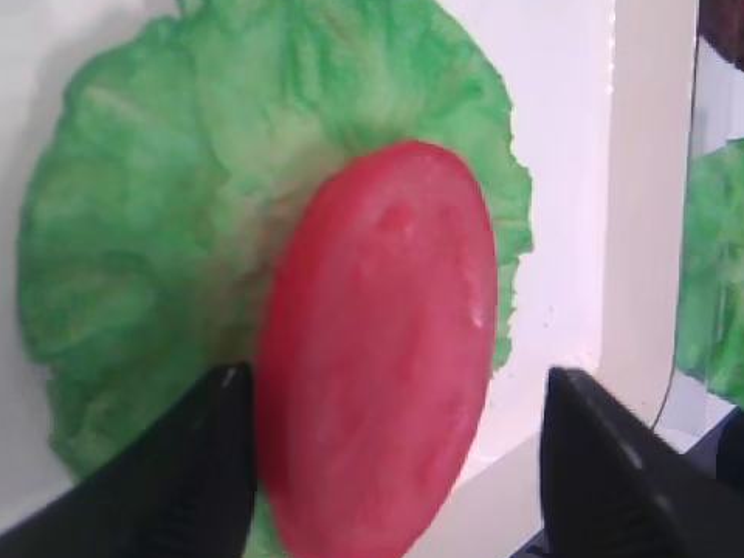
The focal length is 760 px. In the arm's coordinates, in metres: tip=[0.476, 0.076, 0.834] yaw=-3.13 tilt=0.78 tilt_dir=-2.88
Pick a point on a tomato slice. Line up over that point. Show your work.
Tomato slice: at (382, 351)
Spot straight below the gripper: (369, 382)
Offset right in the image ≈ 0.004 m
Offset up in the image ≈ 0.005 m
Image right, in the arm's axes = (cos(yaw), sin(yaw)) = (cos(-3.13), sin(-3.13)) = (-1.000, -0.012)
Image up, in the arm's axes = (-sin(yaw), cos(yaw)) = (0.012, -1.000)
Move = offset right · image right + offset up · image up = 0.004 · (-1.000, -0.012) + 0.005 · (0.012, -1.000) = (-0.004, -0.005) m
New position = tip + move = (0.476, 0.076) + (-0.004, -0.005) = (0.472, 0.071) m
Length of the move = √((-0.004)² + (-0.005)²) = 0.006 m
Lined up already (within 0.02 m)? 0.006 < 0.02, so yes
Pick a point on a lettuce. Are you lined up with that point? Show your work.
Lettuce: at (210, 180)
Spot straight below the gripper: (369, 382)
Offset right in the image ≈ -0.013 m
Offset up in the image ≈ 0.033 m
Image right, in the arm's axes = (cos(yaw), sin(yaw)) = (cos(-3.13), sin(-3.13)) = (-1.000, -0.012)
Image up, in the arm's axes = (-sin(yaw), cos(yaw)) = (0.012, -1.000)
Move = offset right · image right + offset up · image up = -0.013 · (-1.000, -0.012) + 0.033 · (0.012, -1.000) = (0.013, -0.033) m
New position = tip + move = (0.476, 0.076) + (0.013, -0.033) = (0.489, 0.043) m
Length of the move = √(0.013² + (-0.033)²) = 0.035 m
Lined up (within 0.02 m)? 0.035 ≥ 0.02, so no
